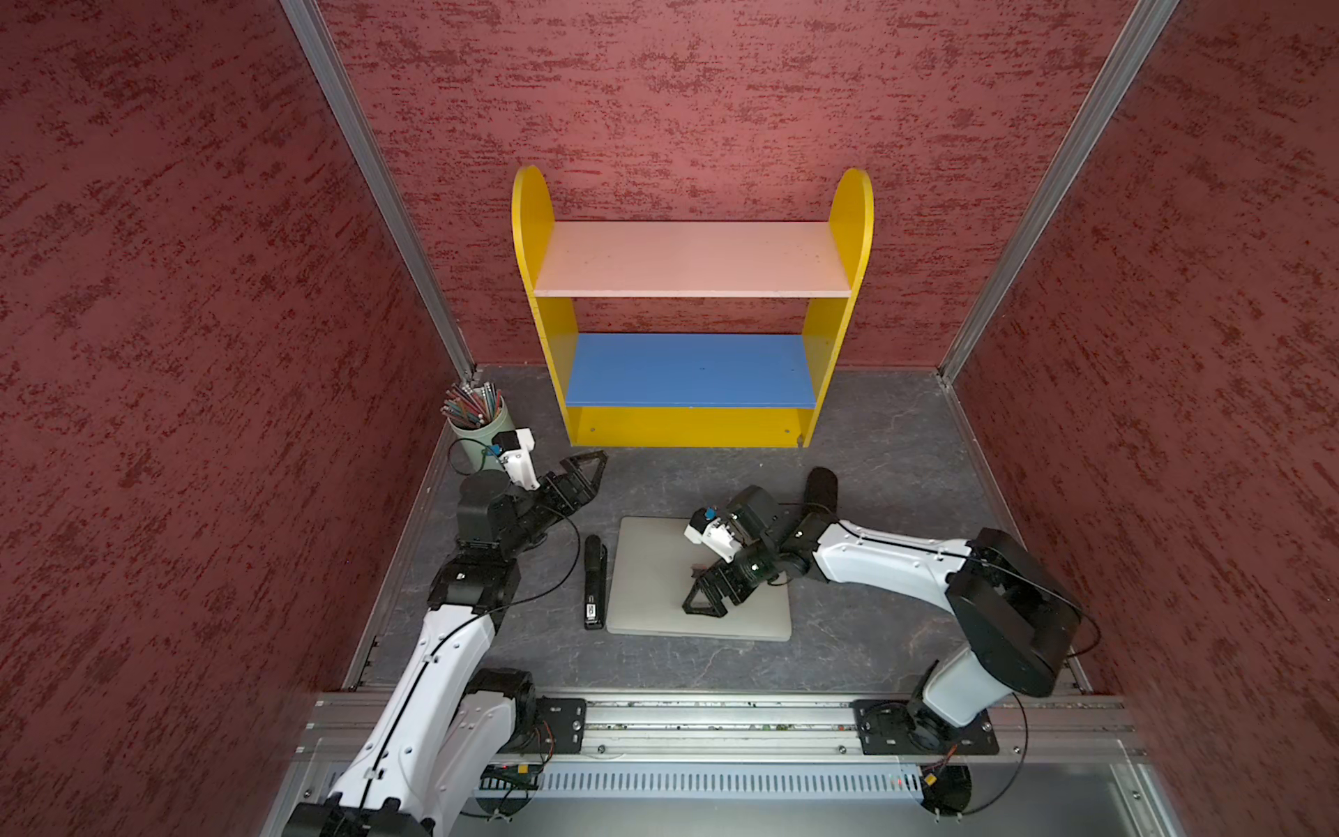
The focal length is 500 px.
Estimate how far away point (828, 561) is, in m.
0.612
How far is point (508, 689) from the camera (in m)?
0.650
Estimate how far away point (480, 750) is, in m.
0.567
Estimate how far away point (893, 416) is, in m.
1.145
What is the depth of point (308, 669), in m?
0.757
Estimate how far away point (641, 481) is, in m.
1.036
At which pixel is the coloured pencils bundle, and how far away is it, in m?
(473, 406), 0.985 m
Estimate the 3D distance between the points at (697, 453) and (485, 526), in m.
0.568
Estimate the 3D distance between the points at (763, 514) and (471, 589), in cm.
37.9
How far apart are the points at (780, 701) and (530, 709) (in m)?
0.378
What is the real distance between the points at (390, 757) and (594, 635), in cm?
43.4
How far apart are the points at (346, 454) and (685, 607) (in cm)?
60.9
